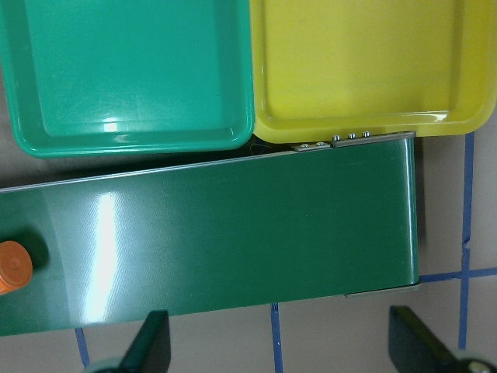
Prompt: Please report the distance between the fingertips and the green tray at [111, 75].
Response: Around 32.6 cm.

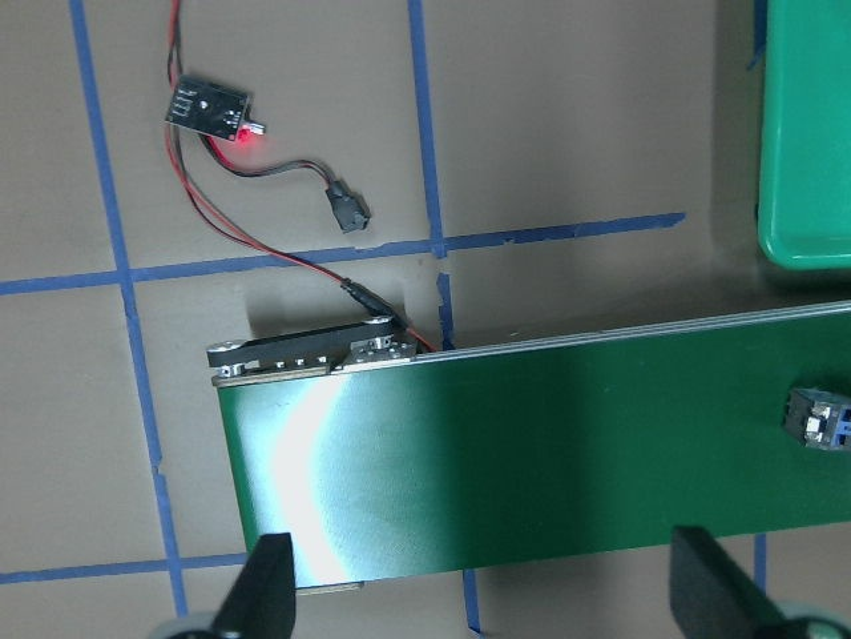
Prompt: Please report the distance between the fingertips and the green tray at [805, 180].
Response: Around 42.8 cm.

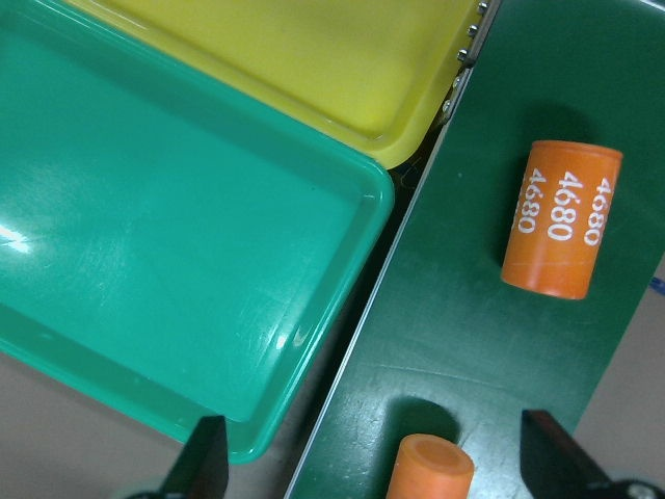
Prompt: Please report the distance between the fingertips and the green tray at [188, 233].
Response: Around 24.7 cm.

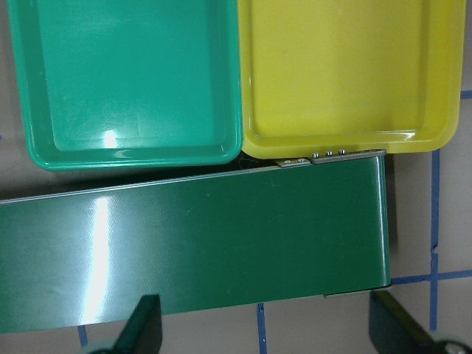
Prompt: Please report the distance between the fingertips and the green tray at [128, 82].
Response: Around 33.1 cm.

